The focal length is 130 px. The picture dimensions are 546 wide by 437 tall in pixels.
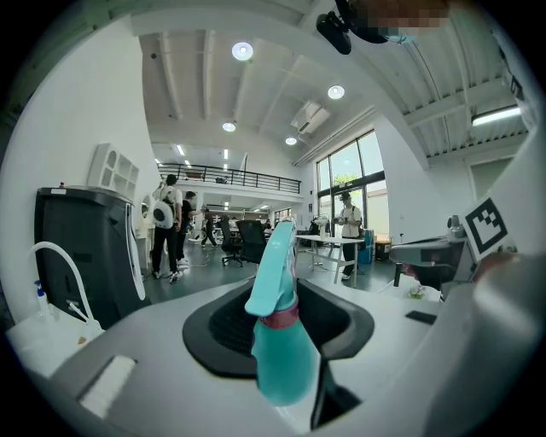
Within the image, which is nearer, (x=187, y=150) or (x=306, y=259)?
(x=306, y=259)

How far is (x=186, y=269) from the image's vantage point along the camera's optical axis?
205.4 centimetres

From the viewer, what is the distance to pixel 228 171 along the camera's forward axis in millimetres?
5991

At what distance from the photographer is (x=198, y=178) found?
538.5cm

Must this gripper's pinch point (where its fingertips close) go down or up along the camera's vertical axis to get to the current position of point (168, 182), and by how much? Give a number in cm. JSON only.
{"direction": "up", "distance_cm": 62.6}

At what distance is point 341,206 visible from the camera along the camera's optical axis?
483.7 centimetres

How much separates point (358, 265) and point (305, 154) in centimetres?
528.4

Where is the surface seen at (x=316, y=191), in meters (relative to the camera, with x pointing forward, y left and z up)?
(6.003, -2.021, 1.252)

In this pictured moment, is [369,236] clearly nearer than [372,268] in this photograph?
No

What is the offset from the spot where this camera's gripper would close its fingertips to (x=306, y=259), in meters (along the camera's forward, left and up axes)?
(3.150, -0.848, -1.077)

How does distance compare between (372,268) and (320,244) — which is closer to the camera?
(372,268)

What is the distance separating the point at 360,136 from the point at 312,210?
12.299 feet

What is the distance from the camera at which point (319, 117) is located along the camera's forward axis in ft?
12.83

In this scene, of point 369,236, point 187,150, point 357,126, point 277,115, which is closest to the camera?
point 369,236

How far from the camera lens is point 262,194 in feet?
19.79

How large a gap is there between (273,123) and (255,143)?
139.6 cm

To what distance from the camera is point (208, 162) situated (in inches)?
272.77

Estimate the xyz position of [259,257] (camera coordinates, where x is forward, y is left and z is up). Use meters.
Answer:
(1.623, 0.190, -0.521)

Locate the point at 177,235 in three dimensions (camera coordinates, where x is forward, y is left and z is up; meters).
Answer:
(1.760, 1.556, -0.299)

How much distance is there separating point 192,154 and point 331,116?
7235 millimetres

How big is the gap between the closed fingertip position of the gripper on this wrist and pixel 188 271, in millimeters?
2594

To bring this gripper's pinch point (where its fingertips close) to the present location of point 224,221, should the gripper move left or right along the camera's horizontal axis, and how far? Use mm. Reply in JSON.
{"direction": "left", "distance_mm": 1084}

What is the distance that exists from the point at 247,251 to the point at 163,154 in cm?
770.1

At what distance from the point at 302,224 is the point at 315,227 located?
4.317ft

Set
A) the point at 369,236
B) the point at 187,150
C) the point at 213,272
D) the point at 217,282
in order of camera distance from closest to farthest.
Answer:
the point at 217,282
the point at 213,272
the point at 369,236
the point at 187,150

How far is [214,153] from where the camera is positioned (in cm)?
623.4

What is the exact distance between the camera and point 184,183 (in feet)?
15.44
